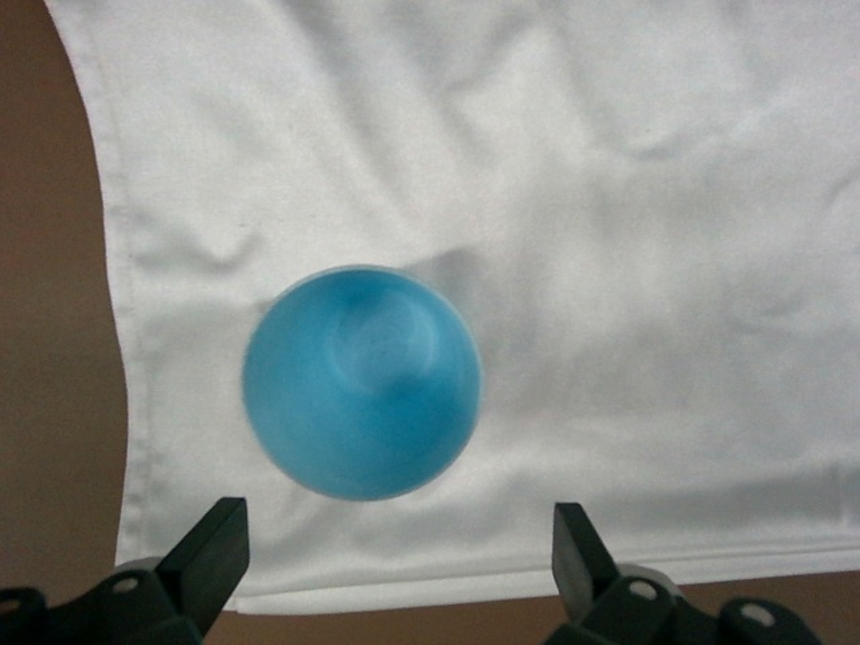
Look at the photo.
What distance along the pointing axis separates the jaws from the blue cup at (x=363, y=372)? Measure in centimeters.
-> 1.9 cm
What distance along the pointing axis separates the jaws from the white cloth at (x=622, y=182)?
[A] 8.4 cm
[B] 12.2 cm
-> [A]
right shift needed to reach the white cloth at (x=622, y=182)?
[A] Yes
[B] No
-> [A]
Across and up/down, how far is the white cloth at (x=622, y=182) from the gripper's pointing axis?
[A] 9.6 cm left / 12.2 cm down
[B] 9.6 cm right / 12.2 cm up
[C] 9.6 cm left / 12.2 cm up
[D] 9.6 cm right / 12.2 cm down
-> [B]
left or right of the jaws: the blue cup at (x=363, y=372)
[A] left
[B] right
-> [A]
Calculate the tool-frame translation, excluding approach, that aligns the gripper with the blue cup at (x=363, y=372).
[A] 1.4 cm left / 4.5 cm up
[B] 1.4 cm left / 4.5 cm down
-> [A]
